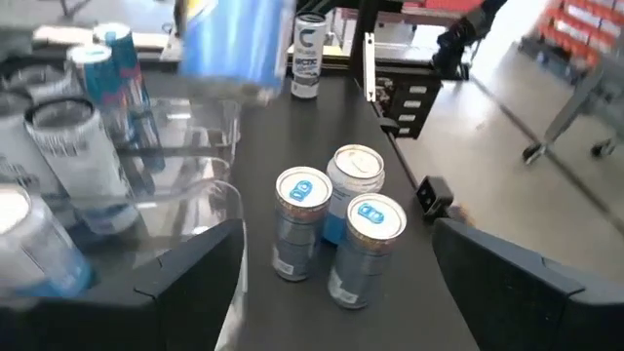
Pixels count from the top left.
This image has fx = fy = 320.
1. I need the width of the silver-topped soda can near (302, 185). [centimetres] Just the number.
4.5
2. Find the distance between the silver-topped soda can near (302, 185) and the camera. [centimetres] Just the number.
29.2
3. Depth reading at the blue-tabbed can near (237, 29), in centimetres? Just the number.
11.0
